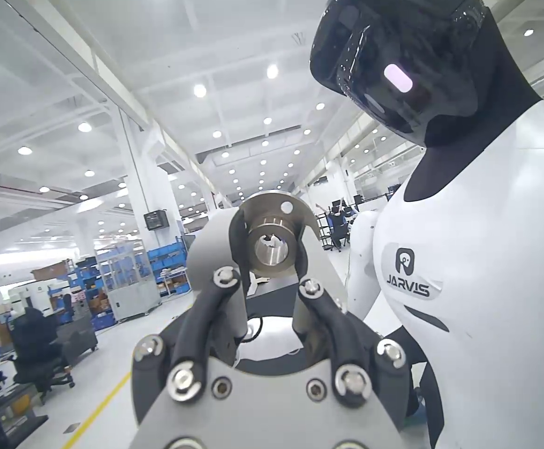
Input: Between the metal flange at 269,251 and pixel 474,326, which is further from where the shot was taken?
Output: Pixel 474,326
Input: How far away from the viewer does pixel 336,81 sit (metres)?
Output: 0.316 m
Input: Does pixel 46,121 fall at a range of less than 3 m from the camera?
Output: Nope
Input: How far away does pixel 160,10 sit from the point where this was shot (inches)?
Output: 134.9 in
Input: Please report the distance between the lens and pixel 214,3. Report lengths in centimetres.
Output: 357.9 cm
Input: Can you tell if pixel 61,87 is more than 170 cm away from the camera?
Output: Yep
